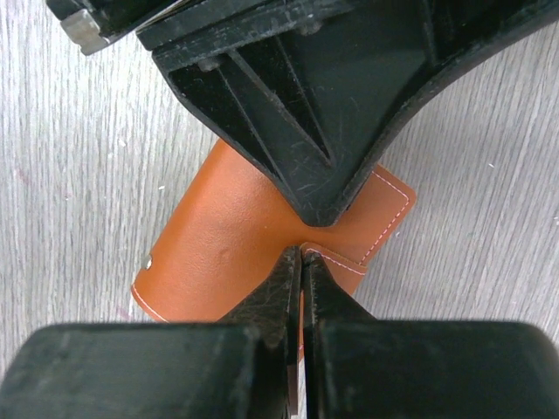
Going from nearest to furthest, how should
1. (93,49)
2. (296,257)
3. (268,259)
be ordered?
1. (93,49)
2. (296,257)
3. (268,259)

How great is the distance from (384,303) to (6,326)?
0.178 m

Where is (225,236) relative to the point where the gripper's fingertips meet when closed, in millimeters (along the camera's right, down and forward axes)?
(-30, -9, 5)

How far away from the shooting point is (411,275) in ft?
0.593

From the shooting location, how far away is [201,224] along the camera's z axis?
15.4 centimetres

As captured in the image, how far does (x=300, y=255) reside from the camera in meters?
0.138

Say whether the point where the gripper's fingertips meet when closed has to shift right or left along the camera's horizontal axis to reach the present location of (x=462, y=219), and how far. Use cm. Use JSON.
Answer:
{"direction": "right", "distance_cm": 7.8}

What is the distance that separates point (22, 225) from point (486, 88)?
209 millimetres

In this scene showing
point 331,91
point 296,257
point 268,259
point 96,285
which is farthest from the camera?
point 96,285

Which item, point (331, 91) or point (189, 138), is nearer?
point (331, 91)

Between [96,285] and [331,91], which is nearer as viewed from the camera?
[331,91]

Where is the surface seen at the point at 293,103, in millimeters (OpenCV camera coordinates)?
(4, -27, 96)

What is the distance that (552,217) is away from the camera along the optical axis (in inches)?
6.87

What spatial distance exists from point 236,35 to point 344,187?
0.058 metres

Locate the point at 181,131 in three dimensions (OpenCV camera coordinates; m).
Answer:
(-0.040, -0.032, 0.160)

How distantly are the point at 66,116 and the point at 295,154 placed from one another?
10.1cm

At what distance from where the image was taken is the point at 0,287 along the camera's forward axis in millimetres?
177

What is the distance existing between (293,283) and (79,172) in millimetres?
111

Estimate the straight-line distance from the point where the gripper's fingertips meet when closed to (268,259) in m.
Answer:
0.015

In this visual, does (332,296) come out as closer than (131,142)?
Yes

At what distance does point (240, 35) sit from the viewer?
0.075m

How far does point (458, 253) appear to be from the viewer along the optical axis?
0.178 metres

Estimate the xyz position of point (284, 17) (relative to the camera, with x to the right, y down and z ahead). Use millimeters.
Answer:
(1, -35, 69)

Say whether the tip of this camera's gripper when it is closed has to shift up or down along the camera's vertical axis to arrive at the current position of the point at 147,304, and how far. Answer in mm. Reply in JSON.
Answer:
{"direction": "down", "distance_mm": 19}

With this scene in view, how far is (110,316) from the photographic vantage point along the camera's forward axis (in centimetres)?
18.3

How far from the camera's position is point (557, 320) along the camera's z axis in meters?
0.191

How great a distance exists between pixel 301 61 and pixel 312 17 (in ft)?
0.081
